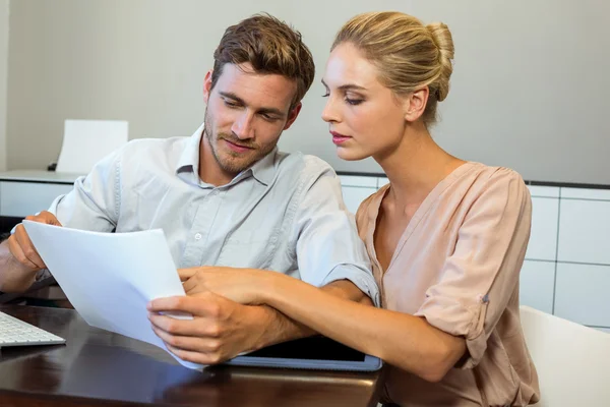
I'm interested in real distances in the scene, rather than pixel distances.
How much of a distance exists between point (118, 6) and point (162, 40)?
25cm

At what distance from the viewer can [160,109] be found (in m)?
3.40

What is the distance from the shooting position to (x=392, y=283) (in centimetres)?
150

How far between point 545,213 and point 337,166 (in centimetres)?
88

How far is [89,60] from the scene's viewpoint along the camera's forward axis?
3418 mm

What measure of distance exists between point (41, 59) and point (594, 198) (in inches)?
95.7

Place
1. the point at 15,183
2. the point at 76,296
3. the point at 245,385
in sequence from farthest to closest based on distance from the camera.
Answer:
the point at 15,183 → the point at 76,296 → the point at 245,385

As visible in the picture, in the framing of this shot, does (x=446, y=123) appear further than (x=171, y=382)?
Yes

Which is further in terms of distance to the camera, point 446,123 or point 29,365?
point 446,123

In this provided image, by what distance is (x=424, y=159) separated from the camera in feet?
5.10

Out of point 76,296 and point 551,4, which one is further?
point 551,4

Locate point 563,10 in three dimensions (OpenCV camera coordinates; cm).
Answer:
(107, -80, 316)

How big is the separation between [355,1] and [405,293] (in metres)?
2.06

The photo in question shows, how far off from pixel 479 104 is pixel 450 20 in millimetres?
368

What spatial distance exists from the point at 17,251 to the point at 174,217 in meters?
0.39

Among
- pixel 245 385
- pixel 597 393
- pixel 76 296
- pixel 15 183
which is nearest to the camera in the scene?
pixel 245 385

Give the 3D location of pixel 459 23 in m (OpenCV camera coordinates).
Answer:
(0.64, -0.75, 3.19)

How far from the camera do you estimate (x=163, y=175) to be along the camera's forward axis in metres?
1.71

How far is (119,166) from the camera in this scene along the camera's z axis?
5.68 feet

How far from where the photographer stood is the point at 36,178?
9.65 feet

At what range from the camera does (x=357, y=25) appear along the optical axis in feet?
4.97

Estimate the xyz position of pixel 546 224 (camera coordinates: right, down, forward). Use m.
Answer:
(0.91, 0.08, 2.87)

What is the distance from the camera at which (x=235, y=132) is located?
5.27ft
